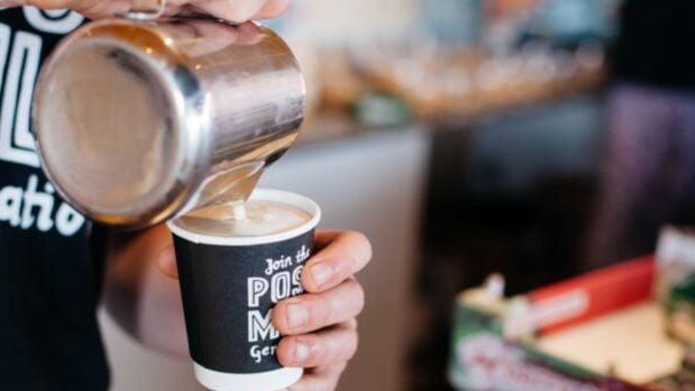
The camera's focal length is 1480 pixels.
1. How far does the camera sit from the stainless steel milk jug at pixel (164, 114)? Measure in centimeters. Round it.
Maybe 68 centimeters.
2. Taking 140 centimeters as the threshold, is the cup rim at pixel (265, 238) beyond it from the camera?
No.
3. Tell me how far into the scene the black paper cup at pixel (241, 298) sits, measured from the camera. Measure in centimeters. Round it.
I'd estimate 77 centimeters.
